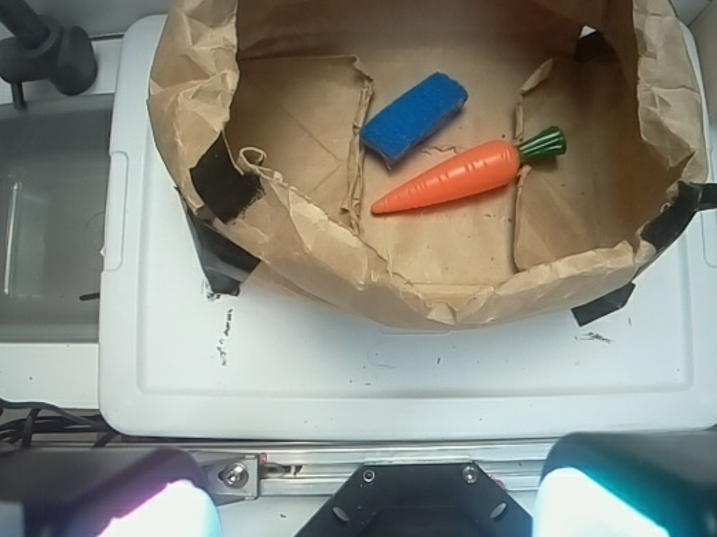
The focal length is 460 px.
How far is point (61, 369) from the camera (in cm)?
31.0
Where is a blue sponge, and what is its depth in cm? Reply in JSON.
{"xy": [417, 114], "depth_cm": 28.1}
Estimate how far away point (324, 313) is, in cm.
29.2
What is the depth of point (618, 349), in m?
0.283
